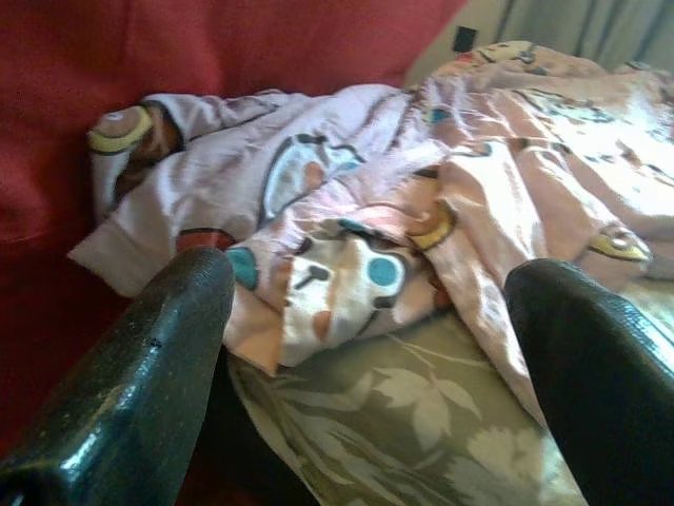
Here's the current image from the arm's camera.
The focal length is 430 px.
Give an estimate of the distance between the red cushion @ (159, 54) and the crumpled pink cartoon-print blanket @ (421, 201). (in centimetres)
About 28.2 centimetres
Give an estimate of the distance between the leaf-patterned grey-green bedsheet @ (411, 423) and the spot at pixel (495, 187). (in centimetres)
About 24.2 centimetres
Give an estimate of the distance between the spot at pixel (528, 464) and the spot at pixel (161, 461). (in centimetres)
About 32.8 centimetres
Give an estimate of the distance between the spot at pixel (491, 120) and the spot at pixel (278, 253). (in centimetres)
About 52.6 centimetres
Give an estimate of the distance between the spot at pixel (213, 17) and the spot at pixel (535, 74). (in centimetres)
About 91.1 centimetres
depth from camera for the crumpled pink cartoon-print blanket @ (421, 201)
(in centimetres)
About 44.4 centimetres
